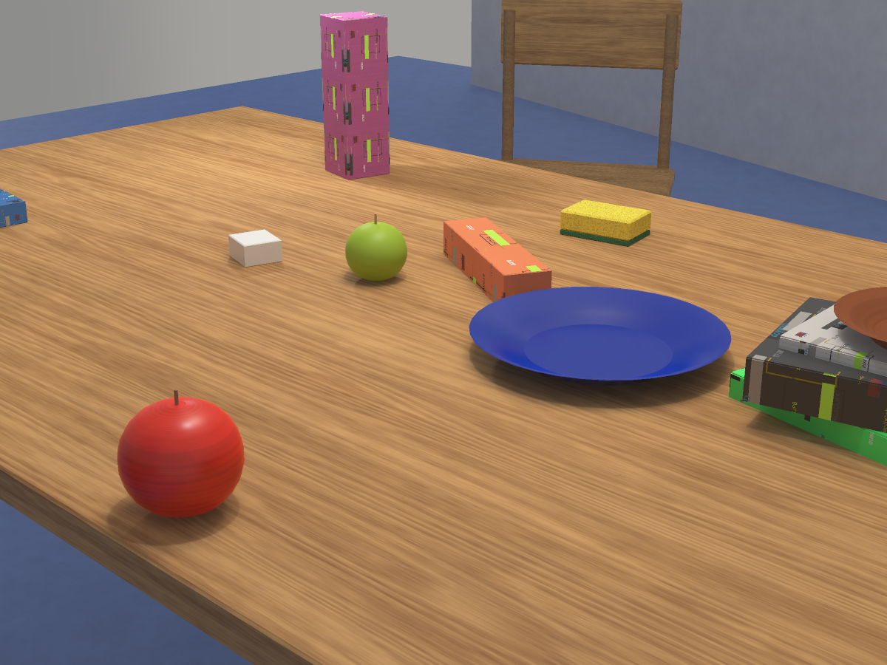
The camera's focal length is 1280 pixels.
Q: Checking: how far is the sponge at [605, 222] from the box at [493, 258] (metres)?
A: around 0.215 metres
Q: Need the closer of the sponge at [605, 222] and the surface at [154, 427] to the camera.
A: the surface at [154, 427]
Q: Tell me the distance from the viewpoint to the surface at [387, 75]. Give it in metres.
A: around 1.640 metres
Q: Is the gap between the camera and the plate at [599, 334] smaller than 2 metres? True or false?
A: true
Q: What's the depth to the surface at [232, 196] (metres)?
A: around 1.579 metres
Q: Give me the depth of the box at [493, 258]. Give it in metres.
A: around 1.225 metres
